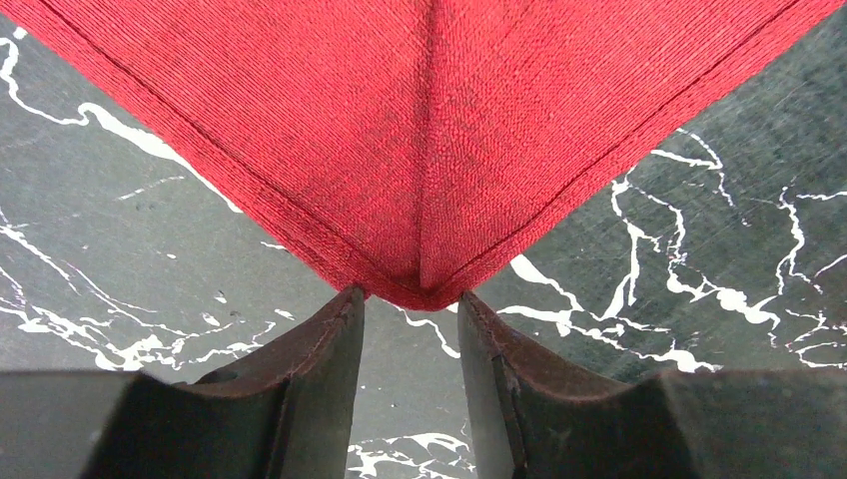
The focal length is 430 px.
Input: What's the spacing between the jaw tips and the red cloth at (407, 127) (inches)? Roughly is fine.
Output: Roughly 2 in.
